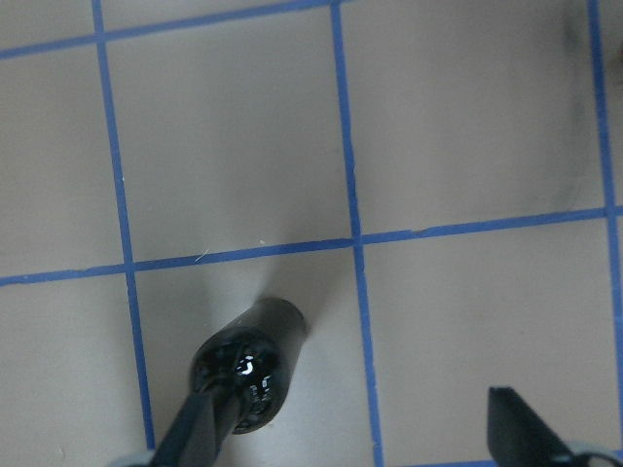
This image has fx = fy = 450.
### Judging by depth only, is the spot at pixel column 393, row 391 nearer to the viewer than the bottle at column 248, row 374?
nope

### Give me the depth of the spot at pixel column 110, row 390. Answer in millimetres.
483 millimetres

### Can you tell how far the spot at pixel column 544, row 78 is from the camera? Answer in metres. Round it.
0.43 metres

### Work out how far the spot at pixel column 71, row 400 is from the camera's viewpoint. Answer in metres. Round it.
0.49 metres

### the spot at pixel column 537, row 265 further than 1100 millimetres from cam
nope

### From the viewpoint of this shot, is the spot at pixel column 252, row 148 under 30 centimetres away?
nope

